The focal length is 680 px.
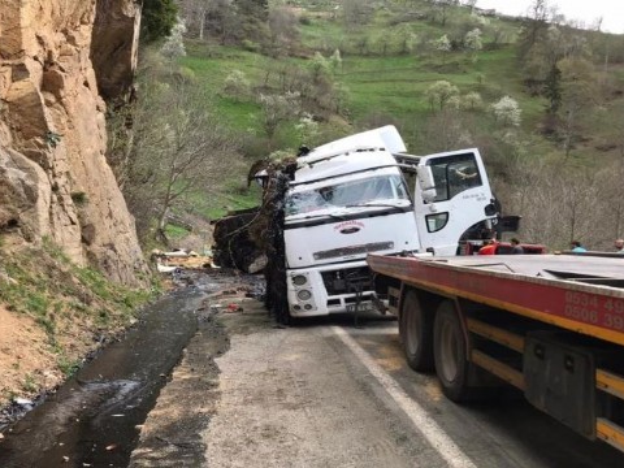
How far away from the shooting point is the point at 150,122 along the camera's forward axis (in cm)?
2845

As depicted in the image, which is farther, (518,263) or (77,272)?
(77,272)

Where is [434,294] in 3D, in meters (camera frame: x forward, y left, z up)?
(7.60, -1.35, -0.67)

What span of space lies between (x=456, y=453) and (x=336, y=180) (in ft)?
24.9

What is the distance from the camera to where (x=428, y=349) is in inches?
302

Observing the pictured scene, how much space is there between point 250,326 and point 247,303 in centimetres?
421

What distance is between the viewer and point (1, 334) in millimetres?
8390

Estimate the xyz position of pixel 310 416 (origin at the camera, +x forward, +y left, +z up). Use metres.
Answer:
(6.26, 0.02, -1.68)

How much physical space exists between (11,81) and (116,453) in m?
11.2

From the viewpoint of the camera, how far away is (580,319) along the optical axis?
4.03 meters

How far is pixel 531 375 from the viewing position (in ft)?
16.5

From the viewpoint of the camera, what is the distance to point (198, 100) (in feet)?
115

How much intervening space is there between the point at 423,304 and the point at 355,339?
2475 mm

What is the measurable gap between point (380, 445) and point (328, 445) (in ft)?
1.37

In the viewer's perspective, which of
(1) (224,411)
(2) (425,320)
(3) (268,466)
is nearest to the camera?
(3) (268,466)

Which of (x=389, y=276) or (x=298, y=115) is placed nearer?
(x=389, y=276)

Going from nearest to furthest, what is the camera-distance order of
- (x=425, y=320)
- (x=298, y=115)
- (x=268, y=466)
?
(x=268, y=466) < (x=425, y=320) < (x=298, y=115)

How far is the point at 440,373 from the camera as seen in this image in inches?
279

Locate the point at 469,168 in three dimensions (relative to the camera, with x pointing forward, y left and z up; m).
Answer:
(13.96, -3.18, 1.33)

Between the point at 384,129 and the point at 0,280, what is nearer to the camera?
the point at 0,280

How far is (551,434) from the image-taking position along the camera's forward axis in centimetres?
564

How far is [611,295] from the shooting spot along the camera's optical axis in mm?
3699

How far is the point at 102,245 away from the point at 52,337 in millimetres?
7574
